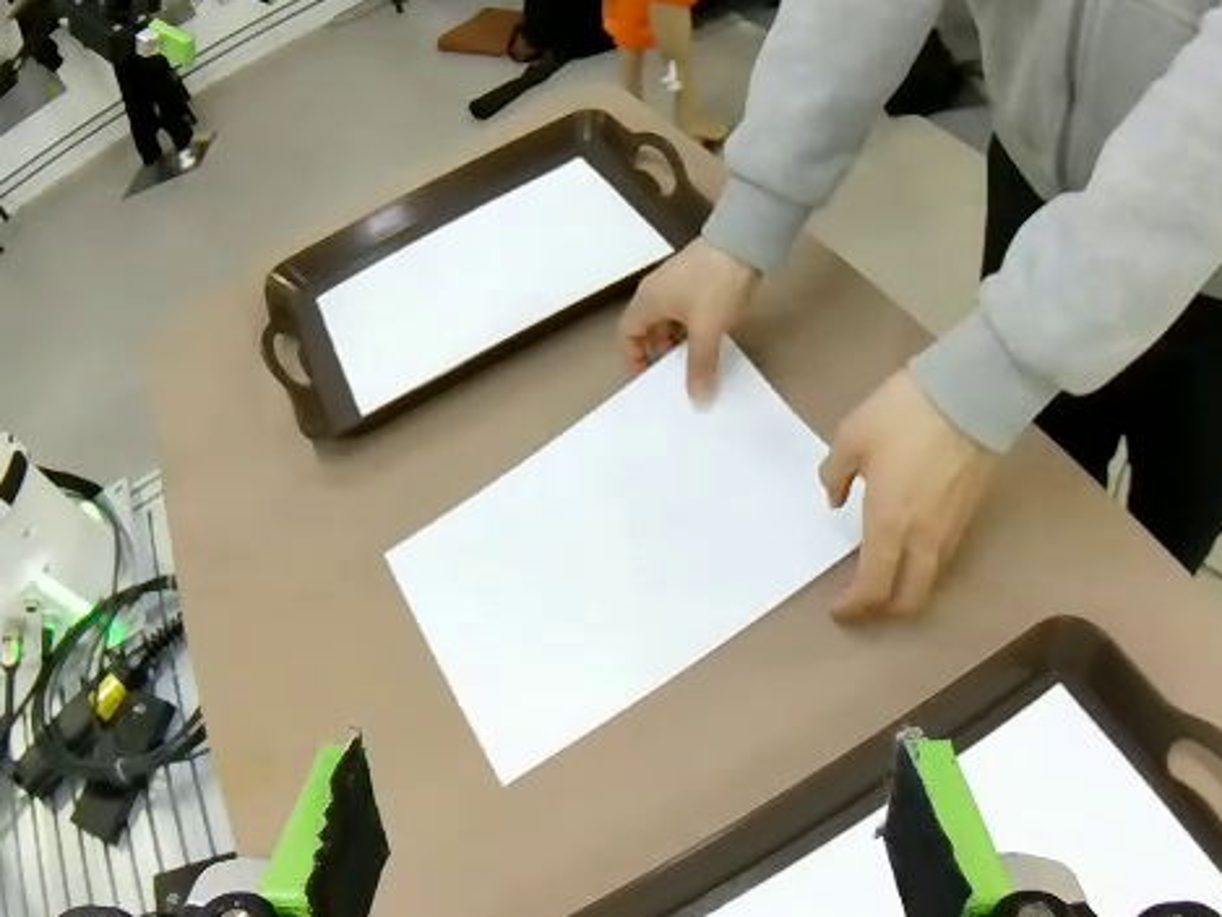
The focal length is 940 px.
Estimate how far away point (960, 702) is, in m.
0.48
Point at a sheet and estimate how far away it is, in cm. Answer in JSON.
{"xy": [639, 540], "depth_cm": 62.0}
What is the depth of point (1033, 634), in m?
0.48
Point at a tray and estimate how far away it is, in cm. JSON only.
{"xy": [634, 162], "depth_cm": 87.5}
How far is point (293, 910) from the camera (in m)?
0.10
